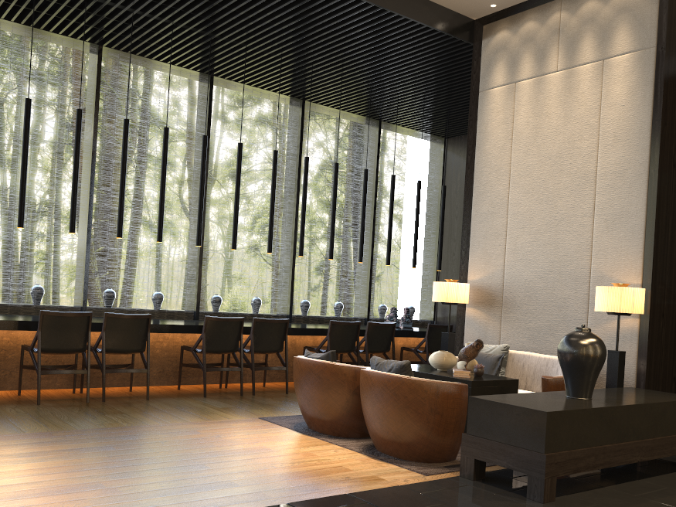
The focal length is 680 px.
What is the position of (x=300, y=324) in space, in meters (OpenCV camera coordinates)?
(-0.50, 0.94, 8.95)

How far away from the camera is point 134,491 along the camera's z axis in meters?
3.54

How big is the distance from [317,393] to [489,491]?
1659mm

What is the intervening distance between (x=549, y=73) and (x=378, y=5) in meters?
1.78

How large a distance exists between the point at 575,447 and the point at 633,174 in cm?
294

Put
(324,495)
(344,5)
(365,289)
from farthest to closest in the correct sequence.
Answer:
(365,289) → (344,5) → (324,495)

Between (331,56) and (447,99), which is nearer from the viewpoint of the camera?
(331,56)

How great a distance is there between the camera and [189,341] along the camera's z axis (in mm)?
7637

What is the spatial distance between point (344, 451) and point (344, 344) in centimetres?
329

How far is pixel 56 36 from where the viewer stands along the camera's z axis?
26.4 ft

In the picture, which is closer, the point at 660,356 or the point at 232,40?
the point at 660,356

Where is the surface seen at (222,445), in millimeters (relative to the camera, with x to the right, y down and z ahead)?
(-813, 1356, 4739)

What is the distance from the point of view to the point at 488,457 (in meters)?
4.13

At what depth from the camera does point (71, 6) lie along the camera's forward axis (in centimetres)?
725

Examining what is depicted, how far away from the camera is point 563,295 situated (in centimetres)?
645

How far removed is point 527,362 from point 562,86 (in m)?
2.65

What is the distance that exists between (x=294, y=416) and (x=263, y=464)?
1.74 meters

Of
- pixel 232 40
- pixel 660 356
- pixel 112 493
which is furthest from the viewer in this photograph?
pixel 232 40

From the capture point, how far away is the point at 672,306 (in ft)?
19.7

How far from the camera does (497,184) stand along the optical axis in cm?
718

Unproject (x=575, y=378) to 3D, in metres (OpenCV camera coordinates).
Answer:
(1.57, 0.82, 4.52)

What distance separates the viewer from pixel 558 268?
6.52 meters
